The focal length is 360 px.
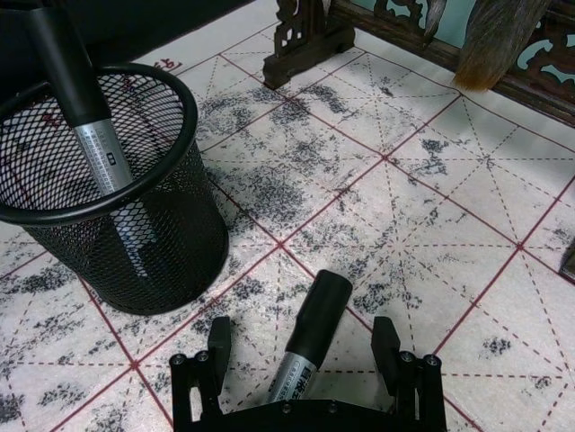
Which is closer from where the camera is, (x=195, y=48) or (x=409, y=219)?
(x=409, y=219)

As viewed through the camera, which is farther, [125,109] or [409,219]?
[409,219]

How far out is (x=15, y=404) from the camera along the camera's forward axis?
167 millimetres

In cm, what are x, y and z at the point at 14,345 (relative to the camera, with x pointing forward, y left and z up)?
(18.3, 14.1, -6.7)

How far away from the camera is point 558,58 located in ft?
0.587

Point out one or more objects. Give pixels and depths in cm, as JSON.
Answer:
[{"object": "marker", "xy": [316, 315], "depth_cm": 17.0}]

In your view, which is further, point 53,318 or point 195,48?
point 195,48

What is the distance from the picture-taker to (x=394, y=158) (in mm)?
246

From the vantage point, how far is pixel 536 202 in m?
0.220

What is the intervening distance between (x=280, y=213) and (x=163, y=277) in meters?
0.085

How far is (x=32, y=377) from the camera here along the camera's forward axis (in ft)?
0.569

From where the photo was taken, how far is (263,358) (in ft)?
0.575

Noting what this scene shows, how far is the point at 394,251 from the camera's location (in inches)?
8.07

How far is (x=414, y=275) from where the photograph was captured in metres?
0.196

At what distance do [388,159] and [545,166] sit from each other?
0.105 meters

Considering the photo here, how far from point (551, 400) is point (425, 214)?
108 mm

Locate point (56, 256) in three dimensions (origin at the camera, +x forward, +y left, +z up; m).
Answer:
(0.140, 0.092, -0.016)

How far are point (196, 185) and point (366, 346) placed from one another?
0.114 m
